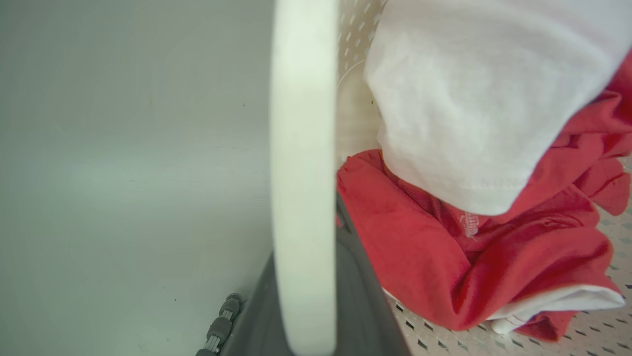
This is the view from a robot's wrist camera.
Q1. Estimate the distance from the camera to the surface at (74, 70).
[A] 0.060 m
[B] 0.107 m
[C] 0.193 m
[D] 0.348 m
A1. [D] 0.348 m

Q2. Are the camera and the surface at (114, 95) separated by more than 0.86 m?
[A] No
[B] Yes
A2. [A] No

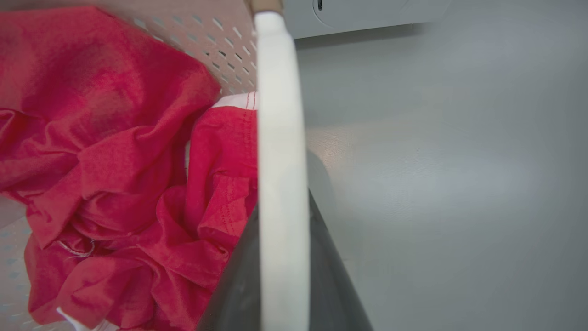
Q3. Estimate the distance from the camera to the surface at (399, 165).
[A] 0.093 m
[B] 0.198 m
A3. [B] 0.198 m

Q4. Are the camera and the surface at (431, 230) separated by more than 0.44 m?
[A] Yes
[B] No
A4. [B] No

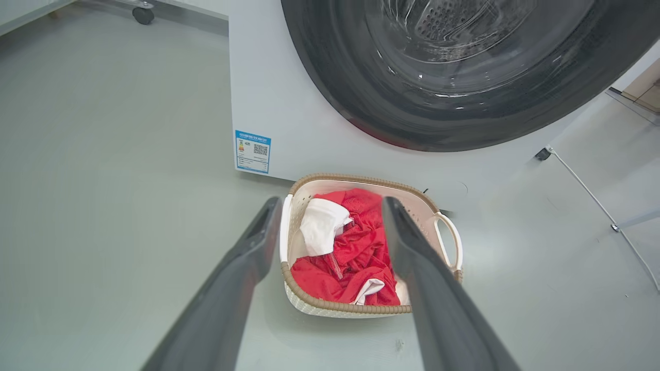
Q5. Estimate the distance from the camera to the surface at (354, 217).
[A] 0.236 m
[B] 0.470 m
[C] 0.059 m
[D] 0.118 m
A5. [B] 0.470 m

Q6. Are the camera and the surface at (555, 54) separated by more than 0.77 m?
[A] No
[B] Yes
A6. [A] No

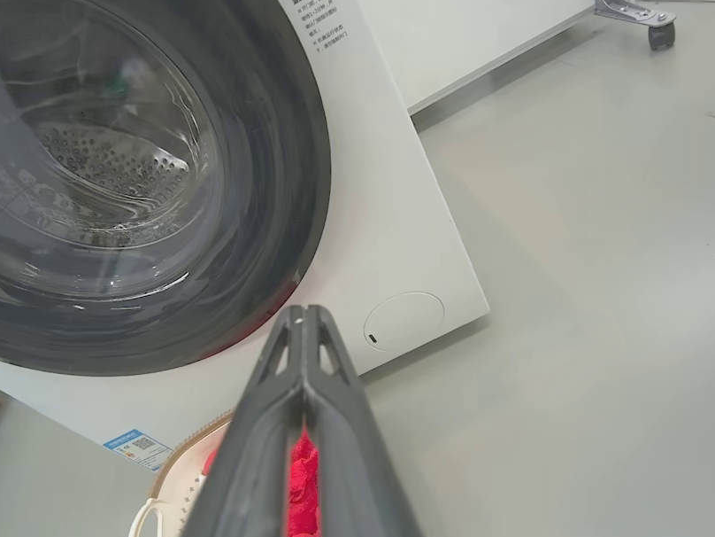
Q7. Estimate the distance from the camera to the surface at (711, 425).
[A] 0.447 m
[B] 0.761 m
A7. [A] 0.447 m

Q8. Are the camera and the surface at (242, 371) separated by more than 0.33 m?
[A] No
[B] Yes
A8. [B] Yes

